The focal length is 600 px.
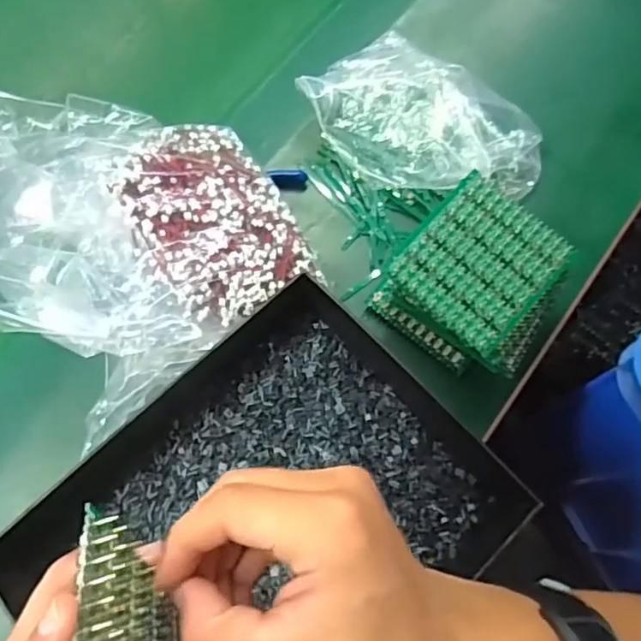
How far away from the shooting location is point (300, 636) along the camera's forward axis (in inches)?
8.15

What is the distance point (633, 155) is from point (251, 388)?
34.9 centimetres

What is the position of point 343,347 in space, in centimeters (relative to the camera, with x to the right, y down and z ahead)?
(1.5, 1.7, 38.7)

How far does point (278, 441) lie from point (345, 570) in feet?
0.567

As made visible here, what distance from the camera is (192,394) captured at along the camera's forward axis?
0.372m

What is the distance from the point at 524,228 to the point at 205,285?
0.655 ft

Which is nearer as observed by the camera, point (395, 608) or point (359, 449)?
point (395, 608)

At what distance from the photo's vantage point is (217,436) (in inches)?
14.50

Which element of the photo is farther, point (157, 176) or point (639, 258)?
point (639, 258)

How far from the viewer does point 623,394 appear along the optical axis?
0.499 meters

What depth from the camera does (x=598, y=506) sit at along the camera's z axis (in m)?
0.696

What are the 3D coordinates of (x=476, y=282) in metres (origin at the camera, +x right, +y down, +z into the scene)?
(0.095, -0.023, 0.368)

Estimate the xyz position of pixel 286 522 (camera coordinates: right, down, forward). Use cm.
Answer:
(-1.2, 6.9, 20.8)

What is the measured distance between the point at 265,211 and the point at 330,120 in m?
0.113

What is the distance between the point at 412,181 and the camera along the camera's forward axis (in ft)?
1.458

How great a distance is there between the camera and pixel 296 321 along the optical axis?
388 millimetres

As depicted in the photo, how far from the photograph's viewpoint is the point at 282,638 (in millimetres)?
208

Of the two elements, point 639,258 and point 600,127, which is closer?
point 600,127

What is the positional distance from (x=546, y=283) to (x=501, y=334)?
0.143 ft

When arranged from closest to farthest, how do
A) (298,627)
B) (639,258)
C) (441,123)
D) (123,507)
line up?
(298,627) < (123,507) < (441,123) < (639,258)

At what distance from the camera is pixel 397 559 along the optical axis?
222 mm

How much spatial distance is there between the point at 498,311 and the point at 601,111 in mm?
246

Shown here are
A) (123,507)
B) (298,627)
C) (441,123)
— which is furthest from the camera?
(441,123)
